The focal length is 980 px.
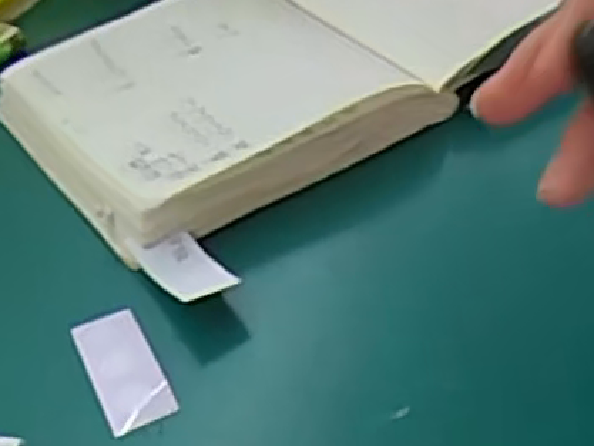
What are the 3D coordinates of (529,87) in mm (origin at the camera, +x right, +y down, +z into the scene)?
(52, -30, 217)

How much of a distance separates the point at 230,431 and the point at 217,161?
3.70 inches

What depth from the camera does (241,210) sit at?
12.75 inches

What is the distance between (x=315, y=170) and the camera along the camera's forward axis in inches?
13.18

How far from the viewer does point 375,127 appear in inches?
13.44

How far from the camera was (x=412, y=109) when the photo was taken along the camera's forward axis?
0.346 meters

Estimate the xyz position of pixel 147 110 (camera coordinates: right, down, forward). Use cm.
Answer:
(-5.2, -3.9, 35.4)

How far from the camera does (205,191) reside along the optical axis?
1.029ft

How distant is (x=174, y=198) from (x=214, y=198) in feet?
0.045

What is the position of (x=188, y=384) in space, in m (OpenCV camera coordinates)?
(-0.031, 0.046, 0.279)

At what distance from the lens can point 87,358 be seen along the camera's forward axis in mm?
283

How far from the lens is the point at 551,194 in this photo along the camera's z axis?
0.225m

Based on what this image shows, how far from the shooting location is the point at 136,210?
30.9 cm

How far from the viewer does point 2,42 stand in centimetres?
43.2
